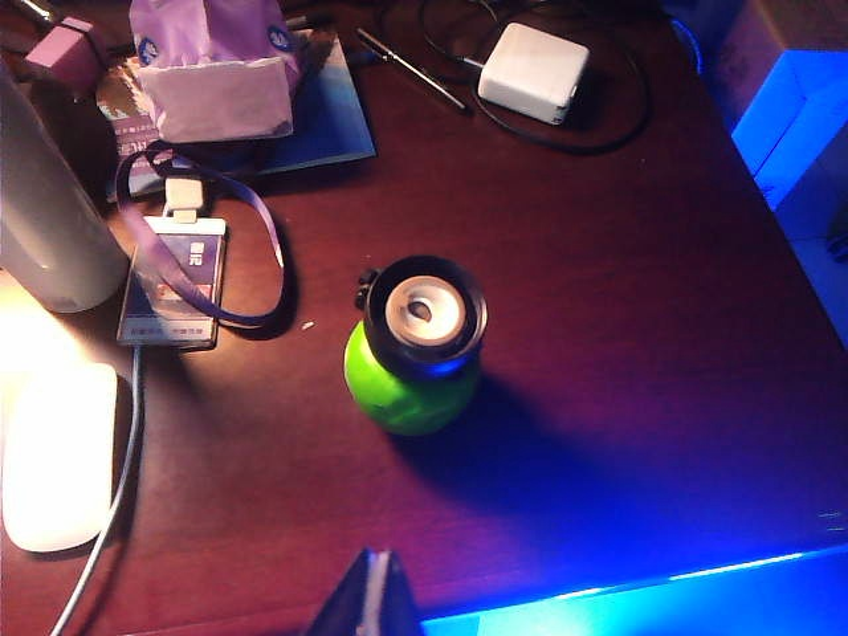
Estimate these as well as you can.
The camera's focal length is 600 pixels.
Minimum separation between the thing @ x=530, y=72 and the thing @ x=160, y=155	21.1 centimetres
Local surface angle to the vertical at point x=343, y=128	83°
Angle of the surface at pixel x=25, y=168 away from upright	3°
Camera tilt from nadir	30°
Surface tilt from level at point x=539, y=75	1°
